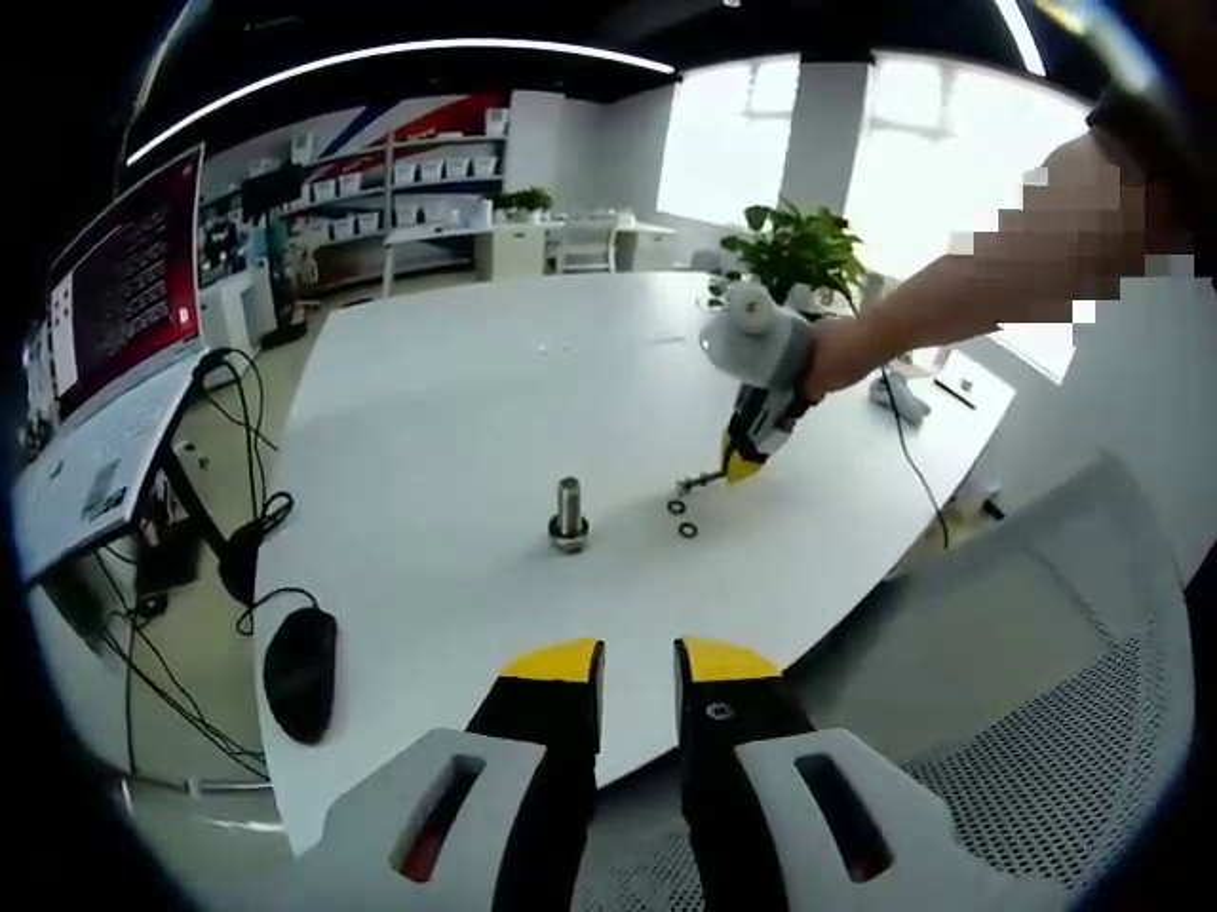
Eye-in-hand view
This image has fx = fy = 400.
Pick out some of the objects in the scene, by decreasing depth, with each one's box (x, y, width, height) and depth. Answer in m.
white storage bin: [445, 158, 25, 21]; 3.768 m
white storage bin: [394, 203, 26, 25]; 3.747 m
white storage bin: [418, 160, 25, 22]; 3.601 m
white storage bin: [356, 211, 24, 25]; 3.505 m
white storage bin: [394, 160, 24, 26]; 3.432 m
white storage bin: [331, 217, 25, 24]; 3.356 m
white chair: [555, 218, 63, 56]; 2.999 m
green potted plant: [493, 186, 60, 34]; 2.860 m
green potted plant: [711, 200, 154, 106]; 0.918 m
silver metal bolt: [550, 477, 39, 76]; 0.337 m

